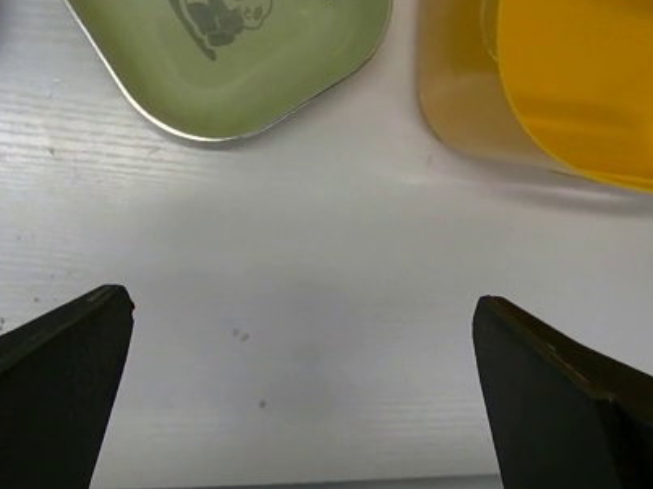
* **the spot at pixel (354, 156) distance from lens (centimetres):** 34.6
* **spatial distance the spot at pixel (397, 318) to the spot at pixel (101, 323) (centimetres):** 24.4
* **the spot at pixel (354, 156)–the spot at pixel (154, 465) distance (centimetres):** 19.5
